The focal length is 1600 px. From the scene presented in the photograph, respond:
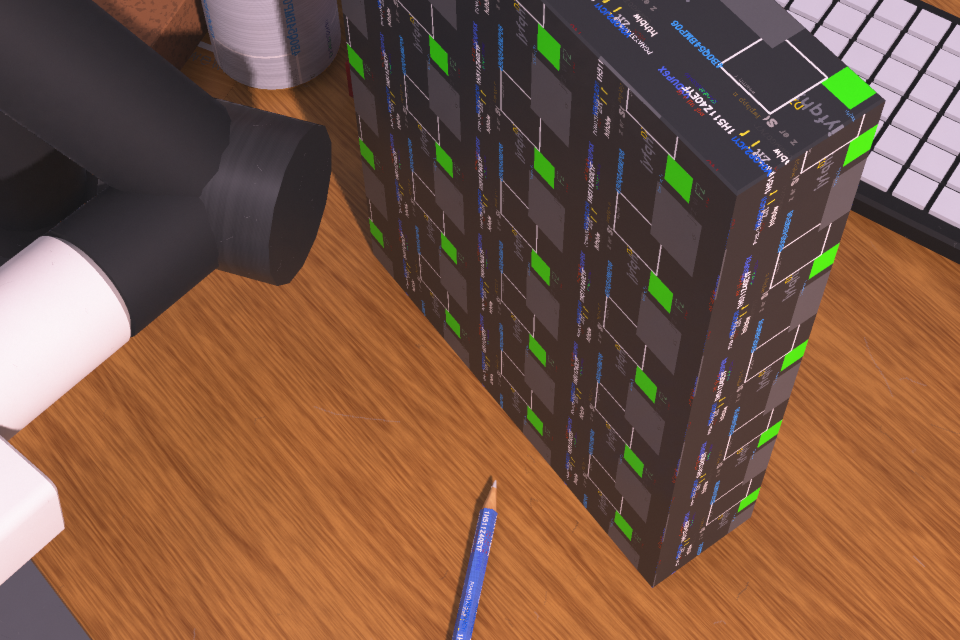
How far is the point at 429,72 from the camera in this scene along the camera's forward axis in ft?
1.864

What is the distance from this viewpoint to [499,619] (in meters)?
0.662

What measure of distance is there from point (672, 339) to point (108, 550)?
11.49 inches

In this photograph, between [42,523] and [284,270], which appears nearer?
[42,523]

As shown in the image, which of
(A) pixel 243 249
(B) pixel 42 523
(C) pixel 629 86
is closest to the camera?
(C) pixel 629 86

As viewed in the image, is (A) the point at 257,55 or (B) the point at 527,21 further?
(A) the point at 257,55

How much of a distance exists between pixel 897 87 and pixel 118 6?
38.6 centimetres

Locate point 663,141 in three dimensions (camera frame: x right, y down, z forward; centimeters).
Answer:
(5.1, -5.0, 44.5)

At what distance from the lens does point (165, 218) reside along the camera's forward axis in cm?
60.8

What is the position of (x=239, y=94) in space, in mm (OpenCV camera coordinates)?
(-122, -114, 808)

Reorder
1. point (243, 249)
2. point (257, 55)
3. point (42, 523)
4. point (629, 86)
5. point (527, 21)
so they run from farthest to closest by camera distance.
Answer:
point (257, 55)
point (243, 249)
point (42, 523)
point (527, 21)
point (629, 86)

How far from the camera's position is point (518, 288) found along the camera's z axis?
61.0 cm

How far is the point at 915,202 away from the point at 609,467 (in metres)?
0.223

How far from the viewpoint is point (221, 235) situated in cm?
61.9

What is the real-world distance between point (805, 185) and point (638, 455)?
6.84 inches

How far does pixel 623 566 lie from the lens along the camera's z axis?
2.210ft

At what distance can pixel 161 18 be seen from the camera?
0.786 meters

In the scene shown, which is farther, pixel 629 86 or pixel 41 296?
pixel 41 296

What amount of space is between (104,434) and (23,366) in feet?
0.463

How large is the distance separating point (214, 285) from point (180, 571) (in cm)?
14.3

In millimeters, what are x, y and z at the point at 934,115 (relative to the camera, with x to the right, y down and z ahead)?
(221, -99, 774)

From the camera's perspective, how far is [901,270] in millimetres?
748

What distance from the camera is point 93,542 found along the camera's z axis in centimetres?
68.2
